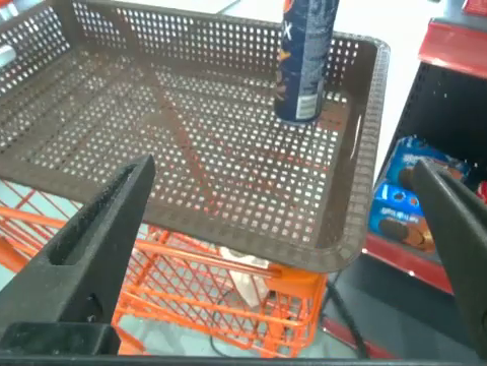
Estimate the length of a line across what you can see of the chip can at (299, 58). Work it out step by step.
Actual size: about 5.6 cm
Edges: (278, 55), (327, 63)
Apparent size = sqrt((327 - 278)^2 + (63 - 55)^2) = 50 px
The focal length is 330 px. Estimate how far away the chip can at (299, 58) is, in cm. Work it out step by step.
Depth = focal length * actual size / apparent size = 330 * 5.6 / 50 = 37.0 cm
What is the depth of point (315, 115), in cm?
42.3
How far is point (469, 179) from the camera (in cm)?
66.7
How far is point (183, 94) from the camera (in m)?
0.481
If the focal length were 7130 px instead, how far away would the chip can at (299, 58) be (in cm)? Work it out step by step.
Depth = focal length * actual size / apparent size = 7130 * 5.6 / 50 = 798.6 cm
